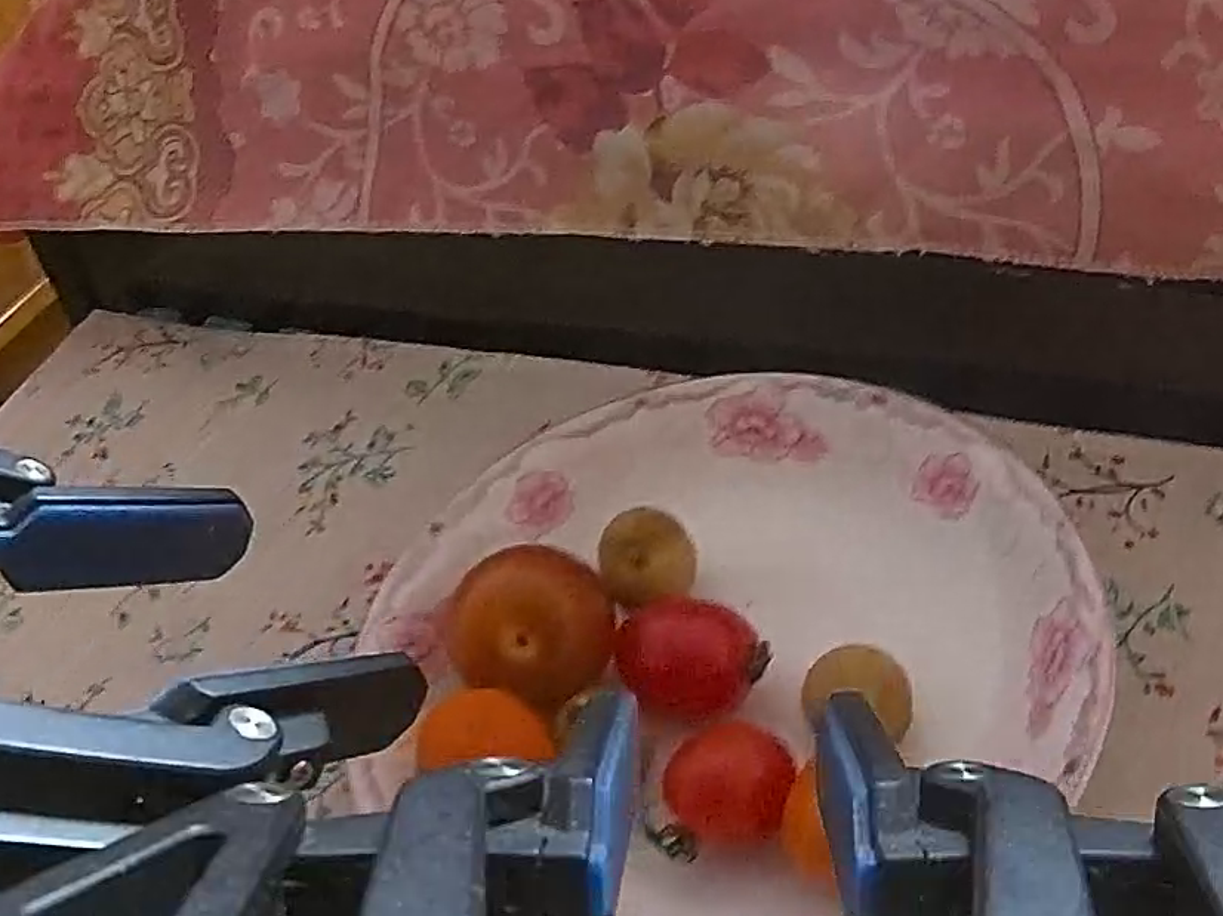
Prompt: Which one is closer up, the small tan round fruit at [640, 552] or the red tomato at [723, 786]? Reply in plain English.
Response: The red tomato is closest.

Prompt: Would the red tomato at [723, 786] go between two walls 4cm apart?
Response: yes

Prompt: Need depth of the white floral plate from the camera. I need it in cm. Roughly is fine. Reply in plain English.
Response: Approximately 30cm.

